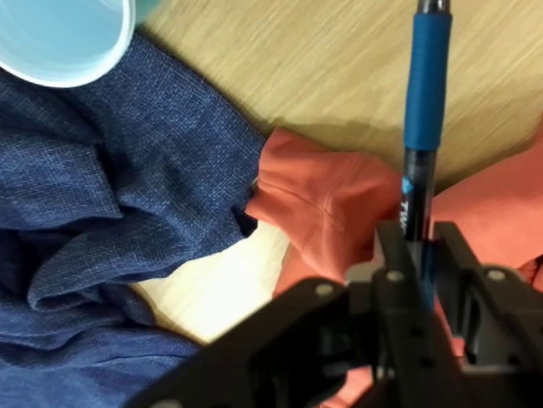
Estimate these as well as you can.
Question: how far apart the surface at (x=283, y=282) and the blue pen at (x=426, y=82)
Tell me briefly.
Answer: ~35.3 centimeters

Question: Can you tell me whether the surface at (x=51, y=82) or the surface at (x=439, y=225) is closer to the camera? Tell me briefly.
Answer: Looks like the surface at (x=439, y=225).

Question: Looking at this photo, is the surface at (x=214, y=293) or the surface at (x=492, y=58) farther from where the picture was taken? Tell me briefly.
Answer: Farther: the surface at (x=214, y=293)

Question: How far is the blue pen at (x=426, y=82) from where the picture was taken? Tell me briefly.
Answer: 14.4 centimeters.

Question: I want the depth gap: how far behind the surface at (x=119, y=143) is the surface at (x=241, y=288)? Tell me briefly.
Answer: Around 7.1 centimeters deeper.

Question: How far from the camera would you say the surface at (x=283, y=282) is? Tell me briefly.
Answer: Close to 47.7 centimeters.

